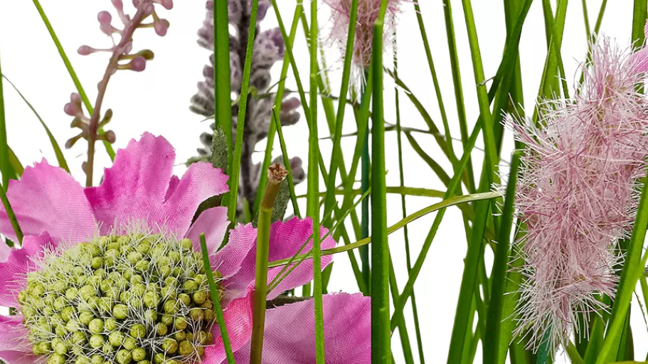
Does the feathery pink tassel at 581,192 stretch wider than 36mm? Answer yes or no.
Answer:
no
Longest side of the feathery pink tassel at 581,192 — how long (millimetres)?
Answer:
61mm
Find the depth of the green flower center at 119,308. Measure in millimetres.
Answer:
316mm
In this picture, how far from the camera is the feathery pink tassel at 581,192 (millimetres)?
Answer:
289mm
